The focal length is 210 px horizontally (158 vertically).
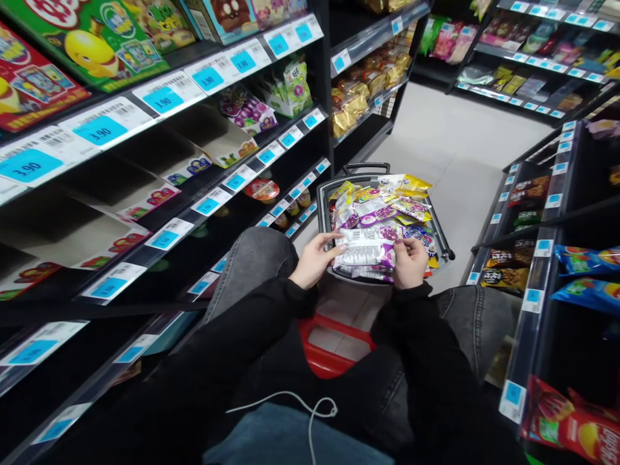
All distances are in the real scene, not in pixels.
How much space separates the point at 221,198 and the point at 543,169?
162.6 cm

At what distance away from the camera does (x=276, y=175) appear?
2.489 ft

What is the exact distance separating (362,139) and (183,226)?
1313mm

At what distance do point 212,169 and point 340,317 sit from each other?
820 millimetres

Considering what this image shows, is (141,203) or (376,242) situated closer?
(376,242)

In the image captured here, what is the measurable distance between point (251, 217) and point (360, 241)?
47.8cm

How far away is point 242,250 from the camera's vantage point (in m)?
0.417

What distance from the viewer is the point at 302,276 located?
33.6 centimetres

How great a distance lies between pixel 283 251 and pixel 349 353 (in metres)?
0.711

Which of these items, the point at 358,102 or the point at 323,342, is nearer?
the point at 358,102

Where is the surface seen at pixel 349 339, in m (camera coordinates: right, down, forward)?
(0.162, 0.575, 0.830)

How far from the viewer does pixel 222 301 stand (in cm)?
37.1

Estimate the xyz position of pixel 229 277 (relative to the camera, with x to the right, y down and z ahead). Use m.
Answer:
(-0.132, 0.102, 0.392)

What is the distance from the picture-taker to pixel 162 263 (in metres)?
0.667

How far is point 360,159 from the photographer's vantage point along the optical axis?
1.099 m

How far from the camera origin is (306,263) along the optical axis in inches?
13.57

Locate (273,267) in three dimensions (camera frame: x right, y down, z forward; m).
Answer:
(-0.063, 0.086, 0.406)

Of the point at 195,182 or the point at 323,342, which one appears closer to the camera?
the point at 195,182

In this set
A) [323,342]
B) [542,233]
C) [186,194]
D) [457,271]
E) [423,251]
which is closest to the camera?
[423,251]

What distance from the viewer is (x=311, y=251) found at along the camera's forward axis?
1.168 ft

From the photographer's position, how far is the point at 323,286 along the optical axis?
3.104 feet

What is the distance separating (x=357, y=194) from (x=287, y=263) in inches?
15.90

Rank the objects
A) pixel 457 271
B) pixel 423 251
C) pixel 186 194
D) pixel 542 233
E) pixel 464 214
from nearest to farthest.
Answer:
pixel 423 251, pixel 186 194, pixel 542 233, pixel 457 271, pixel 464 214
